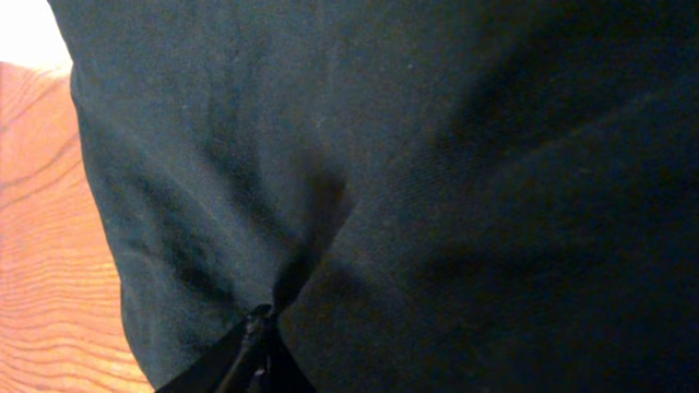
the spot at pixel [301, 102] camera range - 127 millimetres.
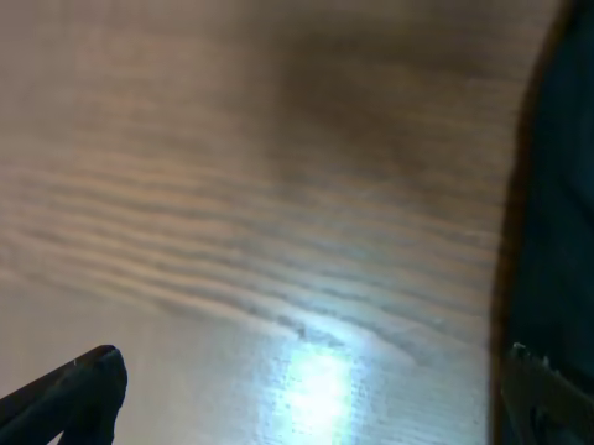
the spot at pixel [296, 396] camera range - 212 millimetres.
